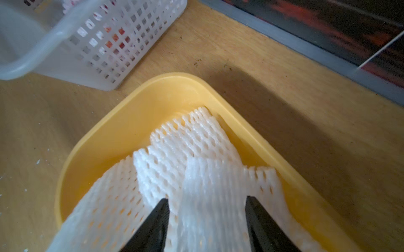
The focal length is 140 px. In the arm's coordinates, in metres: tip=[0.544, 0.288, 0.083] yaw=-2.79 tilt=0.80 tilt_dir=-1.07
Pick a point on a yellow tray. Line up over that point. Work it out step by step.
Yellow tray: pixel (175, 76)
Spot straight below the gripper: (214, 193)
Offset right in the image ≈ -0.030 m
Offset up in the image ≈ 0.101 m
Image right, in the arm's axes = (cos(yaw), sin(yaw)) = (cos(-2.79), sin(-2.79)) = (-0.939, -0.344)
Image up, in the arm's axes = (-sin(yaw), cos(yaw)) = (0.344, -0.939)
Move = offset right × image right + offset up × image up = -0.030 × (-0.939, -0.344) + 0.101 × (0.344, -0.939) = (0.063, -0.085) m
Goal = tip + move = (0.544, 0.288) + (0.063, -0.085) = (0.607, 0.203) m
Length of the move = √(0.063² + (-0.085)²) = 0.106 m
Lined up already (within 0.02 m)? 0.106 ≥ 0.02, so no
